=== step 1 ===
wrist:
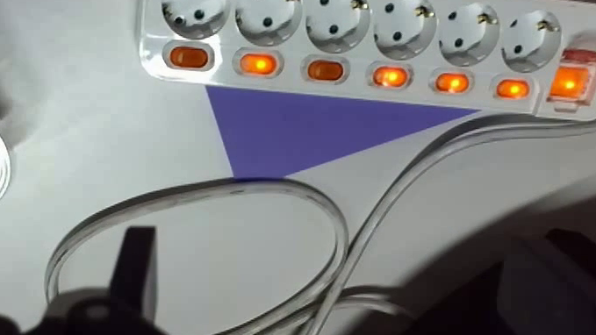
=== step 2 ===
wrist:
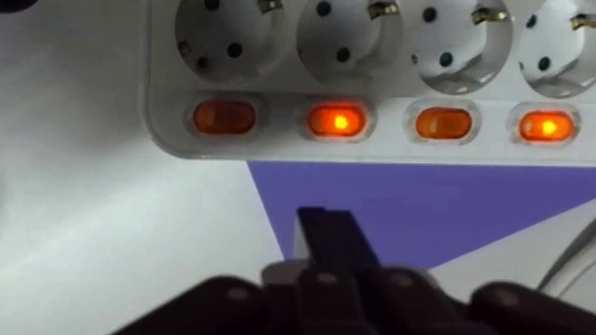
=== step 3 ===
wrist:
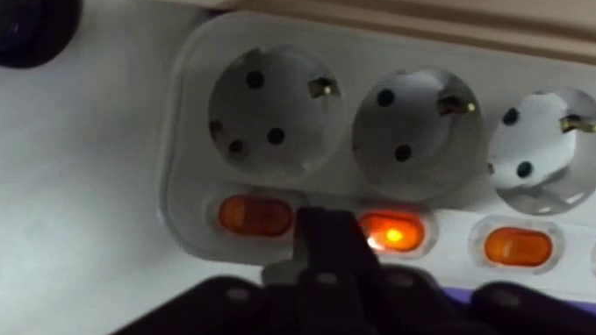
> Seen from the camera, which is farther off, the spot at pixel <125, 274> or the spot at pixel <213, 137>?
spot at pixel <125, 274>
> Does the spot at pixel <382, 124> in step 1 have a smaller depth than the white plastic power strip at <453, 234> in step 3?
no
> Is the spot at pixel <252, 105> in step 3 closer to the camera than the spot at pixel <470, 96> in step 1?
yes
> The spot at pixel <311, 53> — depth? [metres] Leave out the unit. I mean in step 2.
0.243
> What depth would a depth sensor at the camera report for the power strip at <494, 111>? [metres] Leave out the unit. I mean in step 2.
0.258
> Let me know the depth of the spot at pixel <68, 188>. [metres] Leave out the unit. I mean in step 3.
0.215
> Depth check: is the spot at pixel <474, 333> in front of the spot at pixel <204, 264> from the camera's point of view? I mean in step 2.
yes
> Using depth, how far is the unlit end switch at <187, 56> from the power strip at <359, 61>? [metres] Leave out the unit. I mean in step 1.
0.106
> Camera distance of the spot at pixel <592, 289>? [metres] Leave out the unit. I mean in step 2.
0.341
